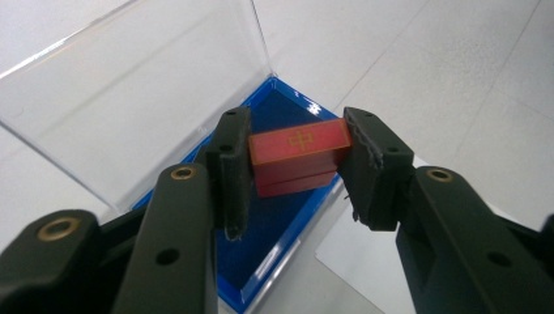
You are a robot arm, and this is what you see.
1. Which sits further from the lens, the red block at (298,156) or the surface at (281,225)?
The surface at (281,225).
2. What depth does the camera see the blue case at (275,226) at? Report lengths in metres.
About 0.160 m.
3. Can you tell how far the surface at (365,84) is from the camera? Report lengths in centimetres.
About 23.3 cm.
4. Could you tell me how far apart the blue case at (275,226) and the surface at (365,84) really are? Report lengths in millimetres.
About 144 mm.
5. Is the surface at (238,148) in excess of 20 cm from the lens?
No.
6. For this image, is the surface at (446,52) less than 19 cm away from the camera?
No.
